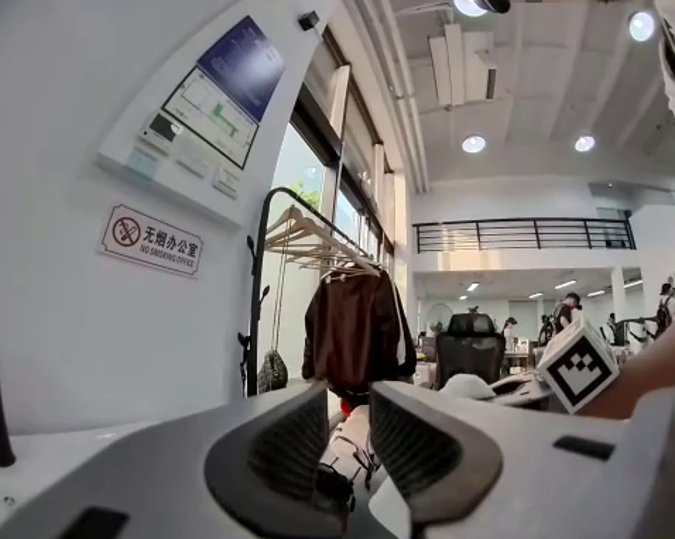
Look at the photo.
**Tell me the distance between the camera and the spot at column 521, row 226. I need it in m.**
4.22

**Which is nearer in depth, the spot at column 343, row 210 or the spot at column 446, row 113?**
spot at column 343, row 210

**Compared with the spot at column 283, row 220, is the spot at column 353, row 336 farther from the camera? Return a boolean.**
True

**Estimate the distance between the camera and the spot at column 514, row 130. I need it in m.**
3.65

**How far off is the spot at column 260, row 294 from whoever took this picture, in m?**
0.63

